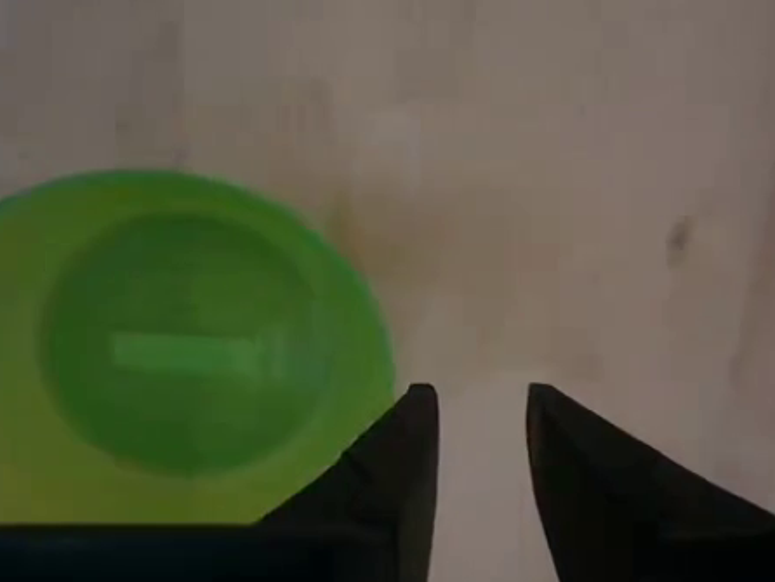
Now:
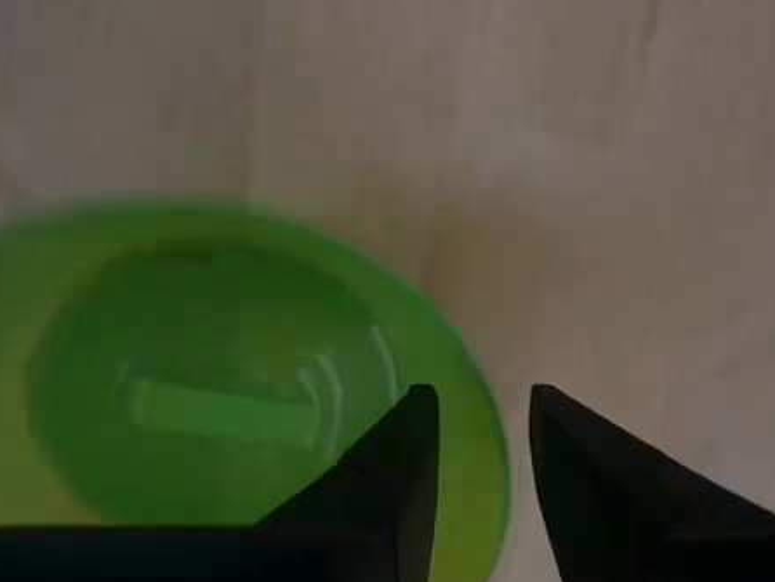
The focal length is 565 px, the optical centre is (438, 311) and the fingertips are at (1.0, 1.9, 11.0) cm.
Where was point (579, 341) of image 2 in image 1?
[466, 276]
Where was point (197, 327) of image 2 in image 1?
[165, 289]
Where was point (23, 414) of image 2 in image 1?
[39, 371]
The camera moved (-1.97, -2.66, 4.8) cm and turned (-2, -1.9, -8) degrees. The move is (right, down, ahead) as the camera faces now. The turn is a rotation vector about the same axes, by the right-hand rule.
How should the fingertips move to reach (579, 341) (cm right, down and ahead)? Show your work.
Same point in image 1: (466, 276)
Lens distortion: small
Without the rotation = (466, 276) rotated by (2, 1.9, 8) degrees = (491, 262)
Shift in x = 491 − 579 = -88 px
Pixels from centre = 491 − 438 = 53 px
Depth = (focal length × move right − pixels from centre × move ahead) ÷ shift = (565 × (-1.97) − 53 × 4.8) ÷ (-88) = (-1113.05 − 254.4) ÷ (-88) = -1367.45 ÷ (-88) = 15.5 cm
Right of the camera = (x − centre x) × depth ÷ focal length = (579 − 438) × 15.5 ÷ 565 = 3.9 cm
Down from the camera = (y − centre y) × depth ÷ focal length = (341 − 311) × 15.5 ÷ 565 = 0.8 cm
Offset = (right, down, depth) − fingertips = (3.9, 0.8, 15.5) − (1.0, 1.9, 11.0) = (2.9, -1.1, 4.5) cm
Between the fingers? no
